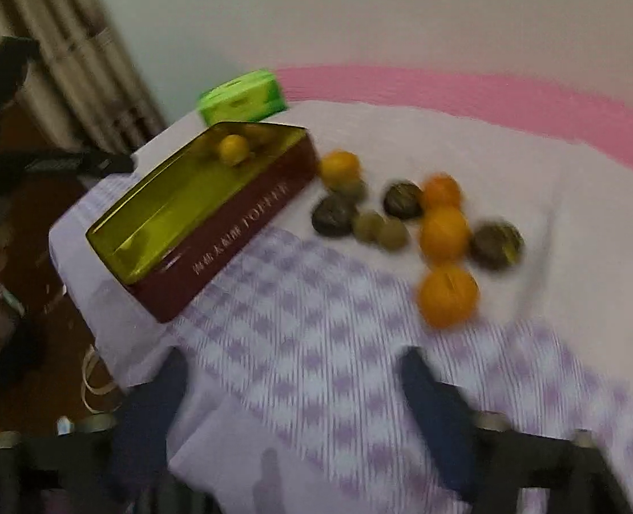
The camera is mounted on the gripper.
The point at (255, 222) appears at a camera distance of 32.4 centimeters.
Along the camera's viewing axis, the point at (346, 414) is 19.2 centimeters out.
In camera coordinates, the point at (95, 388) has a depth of 88.7 centimeters.
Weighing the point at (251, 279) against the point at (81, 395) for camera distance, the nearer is the point at (251, 279).
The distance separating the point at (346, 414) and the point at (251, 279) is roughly 14.0 centimeters.
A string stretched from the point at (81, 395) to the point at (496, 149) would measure 122.6 centimeters.
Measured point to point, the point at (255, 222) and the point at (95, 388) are 95.8 centimeters apart.
